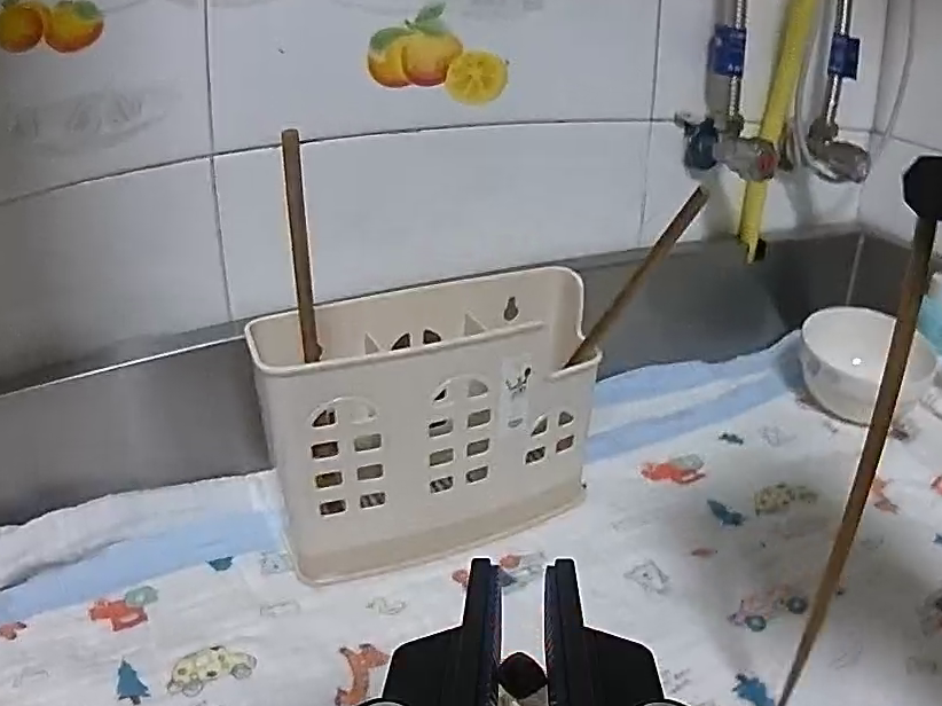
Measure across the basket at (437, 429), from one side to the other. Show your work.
Physical span ≈ 15.5 cm
Opposite edges: (409, 289), (464, 547)
Span in the image = √((464 - 409)² + (547 - 289)²) = 264 px
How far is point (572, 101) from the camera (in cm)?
48.2
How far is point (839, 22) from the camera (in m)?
0.52
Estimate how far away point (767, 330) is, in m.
0.68
